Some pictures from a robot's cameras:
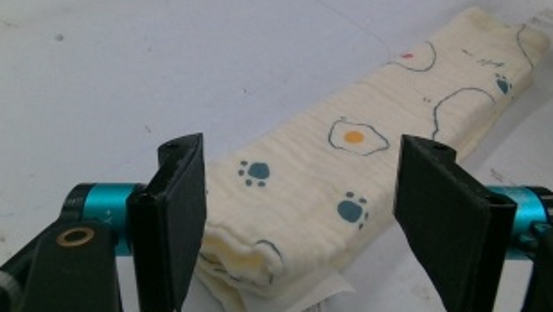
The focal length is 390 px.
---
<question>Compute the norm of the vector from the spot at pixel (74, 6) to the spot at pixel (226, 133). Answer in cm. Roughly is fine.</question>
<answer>16</answer>
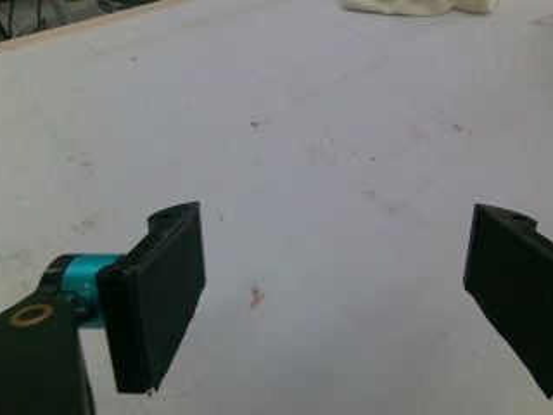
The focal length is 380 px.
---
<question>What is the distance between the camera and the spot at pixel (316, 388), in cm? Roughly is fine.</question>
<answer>15</answer>
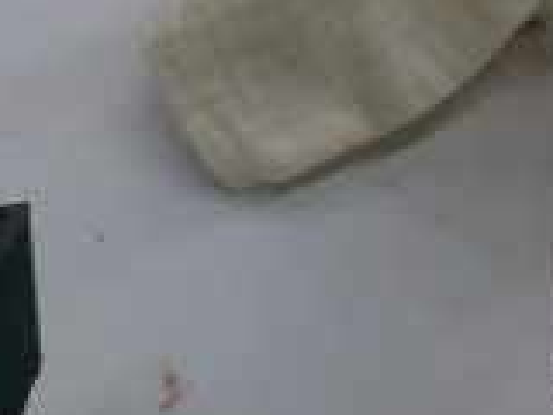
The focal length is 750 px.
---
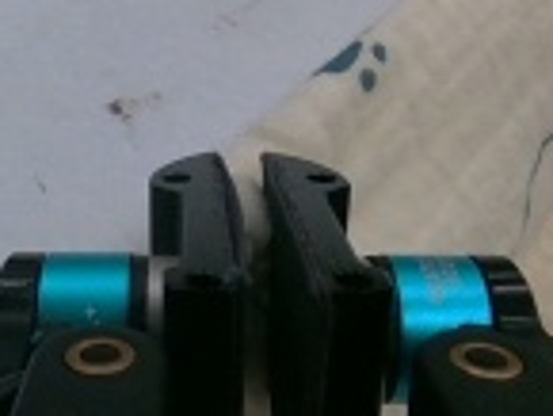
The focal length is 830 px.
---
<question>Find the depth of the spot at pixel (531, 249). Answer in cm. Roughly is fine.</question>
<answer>19</answer>
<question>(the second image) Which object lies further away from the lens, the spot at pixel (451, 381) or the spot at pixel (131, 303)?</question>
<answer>spot at pixel (451, 381)</answer>
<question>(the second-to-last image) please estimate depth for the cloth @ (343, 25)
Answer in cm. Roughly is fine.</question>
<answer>23</answer>
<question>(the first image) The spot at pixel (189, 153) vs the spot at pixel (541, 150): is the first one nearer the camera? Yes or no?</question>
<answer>yes</answer>
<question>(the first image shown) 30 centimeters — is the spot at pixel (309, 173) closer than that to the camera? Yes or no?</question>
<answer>yes</answer>
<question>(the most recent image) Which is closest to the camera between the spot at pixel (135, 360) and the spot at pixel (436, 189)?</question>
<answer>spot at pixel (135, 360)</answer>
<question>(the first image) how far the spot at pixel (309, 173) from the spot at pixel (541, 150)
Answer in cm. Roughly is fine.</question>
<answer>17</answer>
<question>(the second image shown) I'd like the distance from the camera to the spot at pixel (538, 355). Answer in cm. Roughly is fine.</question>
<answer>7</answer>
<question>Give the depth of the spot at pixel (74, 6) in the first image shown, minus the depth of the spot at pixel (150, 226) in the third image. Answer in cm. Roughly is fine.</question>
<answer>5</answer>
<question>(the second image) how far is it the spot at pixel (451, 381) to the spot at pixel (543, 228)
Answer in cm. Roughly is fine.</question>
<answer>11</answer>
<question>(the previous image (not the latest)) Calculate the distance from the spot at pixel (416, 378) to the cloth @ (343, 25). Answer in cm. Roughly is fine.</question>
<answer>11</answer>
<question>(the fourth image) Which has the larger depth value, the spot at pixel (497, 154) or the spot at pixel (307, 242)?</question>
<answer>spot at pixel (497, 154)</answer>
